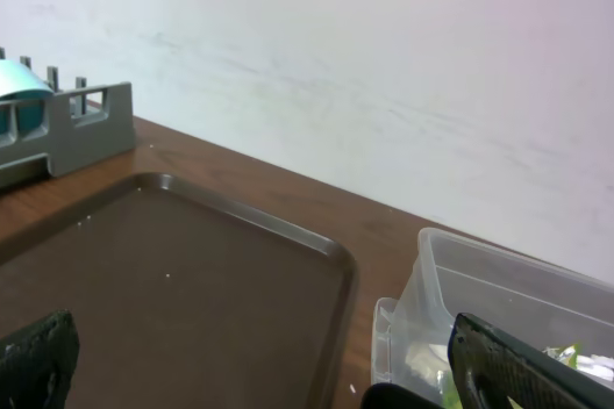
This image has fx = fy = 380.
Prompt: How far does the TCP still need to travel forward to reach the level of the tray located at [206, 291]?
[A] 106mm
[B] 150mm
[C] 211mm
Response: C

Prompt: The tray located at [206, 291], relative to the gripper: left side or right side?
[A] right
[B] left
Response: B

